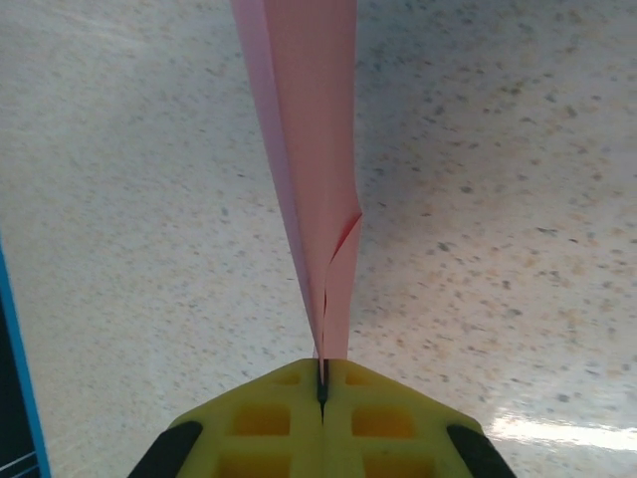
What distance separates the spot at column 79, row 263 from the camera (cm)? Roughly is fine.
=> 36 cm
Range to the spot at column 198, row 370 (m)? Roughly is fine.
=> 0.28 m
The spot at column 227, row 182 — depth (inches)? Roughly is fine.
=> 9 in
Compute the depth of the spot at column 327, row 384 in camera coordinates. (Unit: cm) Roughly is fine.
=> 8 cm
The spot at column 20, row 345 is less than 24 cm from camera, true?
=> Nope
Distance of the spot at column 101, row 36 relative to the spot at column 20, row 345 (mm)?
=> 428 mm
